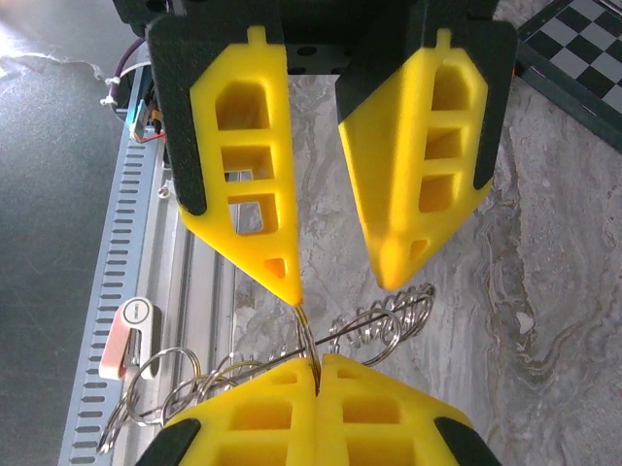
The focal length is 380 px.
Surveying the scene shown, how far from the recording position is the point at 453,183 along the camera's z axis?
3.93 inches

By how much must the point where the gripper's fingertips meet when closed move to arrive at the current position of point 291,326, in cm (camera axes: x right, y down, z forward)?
(-2.1, 5.1, 25.9)

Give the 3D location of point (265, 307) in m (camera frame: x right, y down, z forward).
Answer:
(-0.044, 0.070, 0.358)

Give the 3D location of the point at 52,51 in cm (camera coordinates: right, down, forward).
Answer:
(-30.7, -21.5, 44.4)

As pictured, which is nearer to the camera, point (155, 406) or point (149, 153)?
point (155, 406)

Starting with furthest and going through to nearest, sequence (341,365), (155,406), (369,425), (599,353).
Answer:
(599,353) → (155,406) → (341,365) → (369,425)

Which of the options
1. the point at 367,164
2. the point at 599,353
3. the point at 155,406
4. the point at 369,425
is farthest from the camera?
the point at 599,353

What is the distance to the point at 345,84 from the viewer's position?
13.1 cm

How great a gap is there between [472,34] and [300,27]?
4.7 cm

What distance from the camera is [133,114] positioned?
0.43 m

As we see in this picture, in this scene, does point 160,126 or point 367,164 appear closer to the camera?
point 367,164

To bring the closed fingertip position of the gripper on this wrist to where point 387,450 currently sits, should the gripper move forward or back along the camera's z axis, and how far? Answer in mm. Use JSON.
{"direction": "back", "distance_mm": 34}

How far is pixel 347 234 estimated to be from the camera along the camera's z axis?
398mm

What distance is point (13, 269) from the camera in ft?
1.13

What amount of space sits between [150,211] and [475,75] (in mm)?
357

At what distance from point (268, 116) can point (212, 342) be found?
0.980 feet

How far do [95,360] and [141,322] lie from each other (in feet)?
0.19

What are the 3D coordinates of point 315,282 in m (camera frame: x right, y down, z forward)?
(0.003, 0.049, 0.374)

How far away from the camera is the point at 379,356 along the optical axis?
0.34 meters

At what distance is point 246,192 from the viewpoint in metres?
0.09

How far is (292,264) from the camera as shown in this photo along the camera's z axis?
0.09 metres

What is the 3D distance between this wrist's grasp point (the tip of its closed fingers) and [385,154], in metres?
0.06

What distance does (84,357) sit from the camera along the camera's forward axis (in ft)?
1.07

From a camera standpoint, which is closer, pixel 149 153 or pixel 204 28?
pixel 204 28

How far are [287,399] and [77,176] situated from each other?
407 millimetres

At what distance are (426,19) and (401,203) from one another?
0.138 ft

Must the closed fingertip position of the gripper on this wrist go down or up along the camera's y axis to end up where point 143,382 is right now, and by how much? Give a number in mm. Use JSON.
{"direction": "down", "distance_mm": 92}
